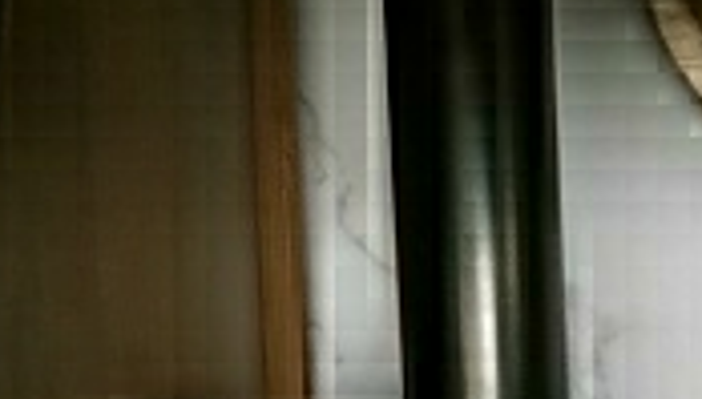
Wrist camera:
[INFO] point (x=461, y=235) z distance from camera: 15 cm.
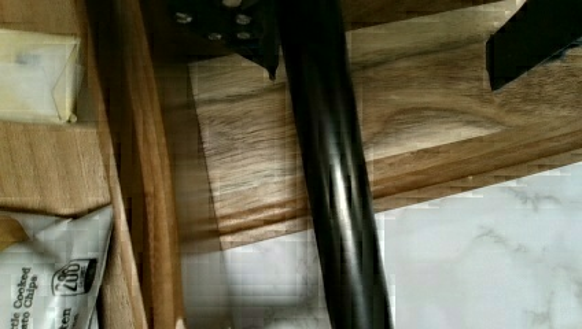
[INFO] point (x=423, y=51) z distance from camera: 21 cm.
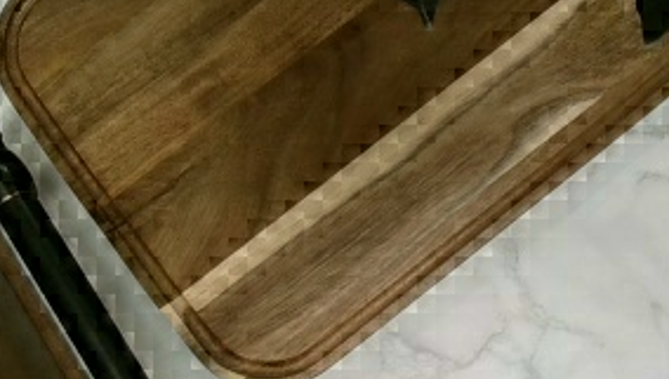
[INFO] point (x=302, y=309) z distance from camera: 44 cm.
